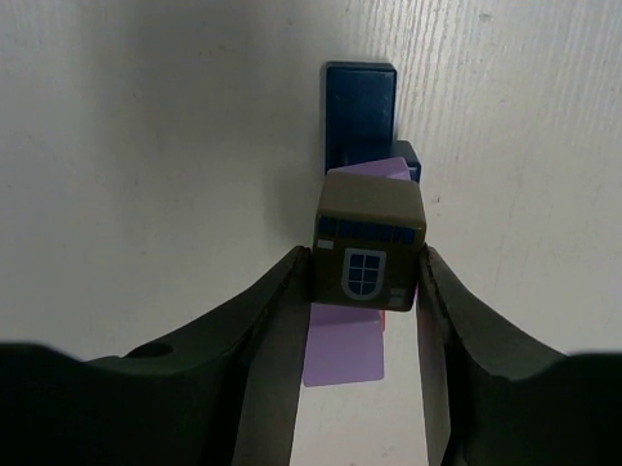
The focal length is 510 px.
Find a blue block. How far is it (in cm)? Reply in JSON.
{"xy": [358, 112], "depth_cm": 21.9}
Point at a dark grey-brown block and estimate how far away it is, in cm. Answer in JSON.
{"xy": [368, 241], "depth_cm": 13.3}
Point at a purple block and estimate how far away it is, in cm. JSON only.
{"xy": [347, 346], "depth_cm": 17.6}
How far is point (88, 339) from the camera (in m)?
0.27
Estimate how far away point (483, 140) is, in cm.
24.6
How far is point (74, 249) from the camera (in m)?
0.24
